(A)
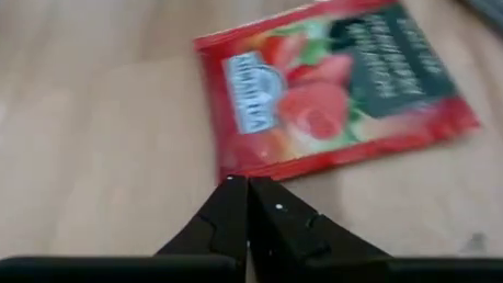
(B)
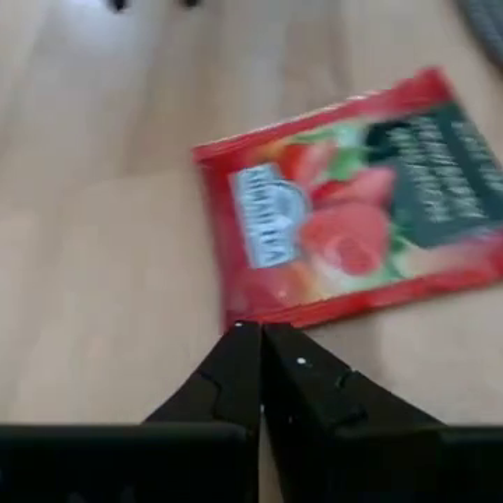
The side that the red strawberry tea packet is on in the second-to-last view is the right.
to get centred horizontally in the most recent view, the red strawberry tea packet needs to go left.
